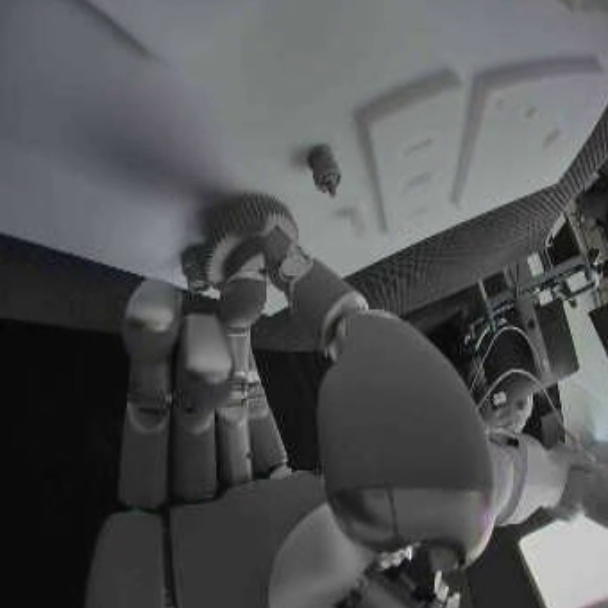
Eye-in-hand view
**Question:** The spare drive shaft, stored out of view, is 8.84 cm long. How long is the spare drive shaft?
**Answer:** 8.84 cm

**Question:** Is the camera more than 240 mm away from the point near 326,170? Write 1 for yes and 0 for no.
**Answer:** 0

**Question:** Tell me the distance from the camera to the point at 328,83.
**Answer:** approx. 83 mm

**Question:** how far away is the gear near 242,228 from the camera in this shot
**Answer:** approx. 124 mm

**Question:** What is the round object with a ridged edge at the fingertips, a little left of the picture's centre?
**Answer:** It is a gear.

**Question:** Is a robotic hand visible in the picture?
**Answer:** Yes, a robotic hand is visible.

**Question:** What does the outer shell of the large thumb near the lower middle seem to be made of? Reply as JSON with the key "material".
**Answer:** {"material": "plastic"}

